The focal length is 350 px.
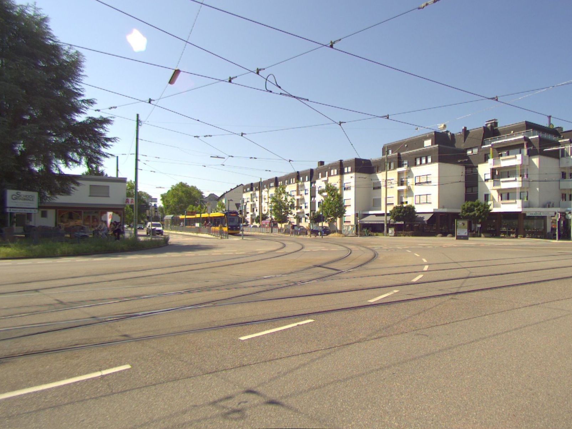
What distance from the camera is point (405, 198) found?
5407cm

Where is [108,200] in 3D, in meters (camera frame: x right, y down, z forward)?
(-22.08, -1.69, 44.47)

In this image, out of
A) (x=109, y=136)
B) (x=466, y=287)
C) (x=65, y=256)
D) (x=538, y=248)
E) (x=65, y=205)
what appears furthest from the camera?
(x=65, y=205)

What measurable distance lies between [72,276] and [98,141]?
24.8 metres

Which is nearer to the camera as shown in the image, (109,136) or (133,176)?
(109,136)

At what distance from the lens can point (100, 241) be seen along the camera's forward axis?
21763mm

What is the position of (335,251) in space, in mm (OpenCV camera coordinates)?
(2632, 1904, 18699)

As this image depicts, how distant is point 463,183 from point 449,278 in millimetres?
47895

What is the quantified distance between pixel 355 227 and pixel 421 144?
16.6 meters

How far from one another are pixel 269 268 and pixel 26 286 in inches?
261

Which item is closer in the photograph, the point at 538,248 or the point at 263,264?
the point at 263,264

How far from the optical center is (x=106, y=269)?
1149 cm

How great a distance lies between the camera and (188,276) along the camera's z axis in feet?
32.6

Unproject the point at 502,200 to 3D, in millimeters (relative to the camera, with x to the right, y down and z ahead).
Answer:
(28275, -1714, 45238)

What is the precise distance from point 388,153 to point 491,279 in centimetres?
4952

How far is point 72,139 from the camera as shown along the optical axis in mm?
30979

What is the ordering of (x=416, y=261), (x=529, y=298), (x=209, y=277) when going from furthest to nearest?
(x=416, y=261), (x=209, y=277), (x=529, y=298)

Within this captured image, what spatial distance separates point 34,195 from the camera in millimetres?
28382

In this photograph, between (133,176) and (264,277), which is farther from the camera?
(133,176)

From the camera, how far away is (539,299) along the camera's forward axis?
698cm

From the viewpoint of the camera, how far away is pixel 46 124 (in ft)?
91.7

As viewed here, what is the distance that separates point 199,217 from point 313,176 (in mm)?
23896

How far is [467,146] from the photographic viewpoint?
52.0 m
